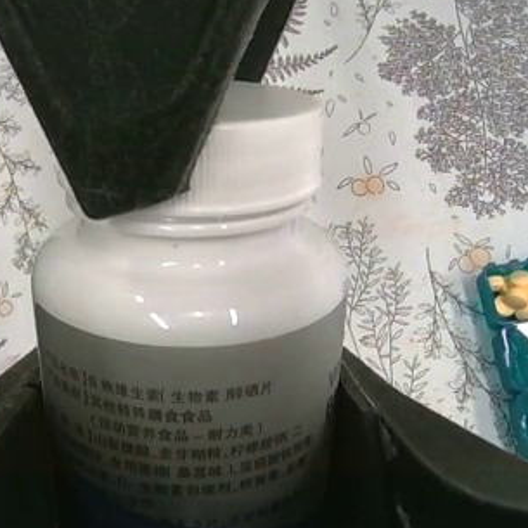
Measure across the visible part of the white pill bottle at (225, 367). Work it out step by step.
True span ~ 4.6 cm
Endpoints: (44, 386), (340, 356)
Span in the image = sqrt((340 - 44)**2 + (386 - 356)**2) = 298 px
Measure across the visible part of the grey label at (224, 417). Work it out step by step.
True span ~ 4.3 cm
Endpoints: (51, 419), (328, 417)
Span in the image = sqrt((328 - 51)**2 + (419 - 417)**2) = 277 px
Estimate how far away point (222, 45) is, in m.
0.071
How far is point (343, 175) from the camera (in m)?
0.342
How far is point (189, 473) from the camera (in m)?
0.096
